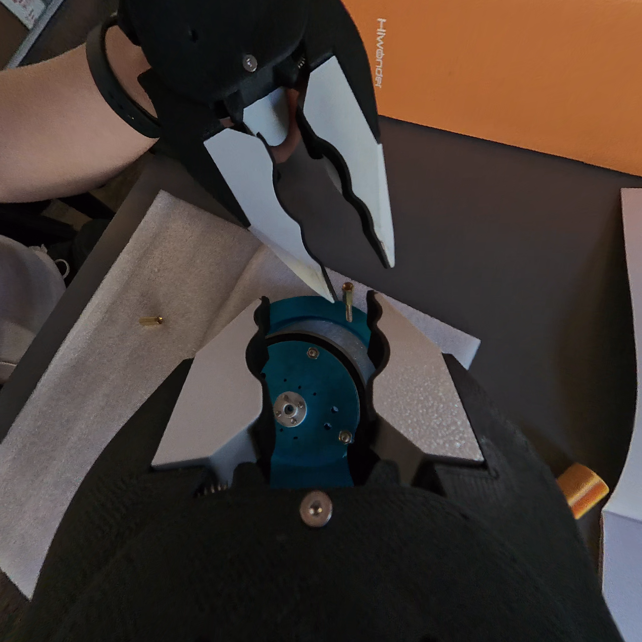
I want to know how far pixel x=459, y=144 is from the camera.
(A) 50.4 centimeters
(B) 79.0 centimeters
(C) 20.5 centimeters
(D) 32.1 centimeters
(C)
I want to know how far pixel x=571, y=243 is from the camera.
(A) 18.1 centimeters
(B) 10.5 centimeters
(A)
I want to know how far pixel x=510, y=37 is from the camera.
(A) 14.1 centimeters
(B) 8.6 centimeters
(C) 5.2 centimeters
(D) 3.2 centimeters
(A)
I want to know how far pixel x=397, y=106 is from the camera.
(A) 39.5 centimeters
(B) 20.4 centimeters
(B)
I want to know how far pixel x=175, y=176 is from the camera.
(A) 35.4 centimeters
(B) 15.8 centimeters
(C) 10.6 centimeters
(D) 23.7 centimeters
(D)
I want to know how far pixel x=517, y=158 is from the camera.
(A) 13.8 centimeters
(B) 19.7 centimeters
(B)
